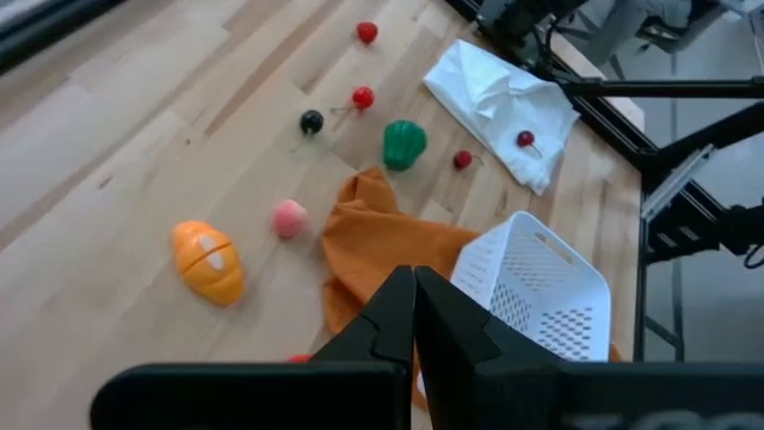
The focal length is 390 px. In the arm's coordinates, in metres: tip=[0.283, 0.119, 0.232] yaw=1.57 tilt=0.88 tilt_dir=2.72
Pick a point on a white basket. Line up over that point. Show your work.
White basket: at (521, 272)
Going straight down, the gripper lands at: (261, 357)
Offset right in the image ≈ 0.277 m
Offset up in the image ≈ 0.102 m
Image right, in the arm's axes = (cos(yaw), sin(yaw)) = (cos(1.57), sin(1.57)) = (0.001, 1.000)
Image up, in the arm's axes = (-sin(yaw), cos(yaw)) = (-1.000, 0.001)
Move = offset right × image right + offset up × image up = 0.277 × (0.001, 1.000) + 0.102 × (-1.000, 0.001) = (-0.102, 0.277) m
Goal = tip + move = (0.283, 0.119) + (-0.102, 0.277) = (0.181, 0.396) m
Length of the move = √((-0.102)² + 0.277²) = 0.295 m
Lined up before the move (within 0.02 m)? 0.295 ≥ 0.02, so no
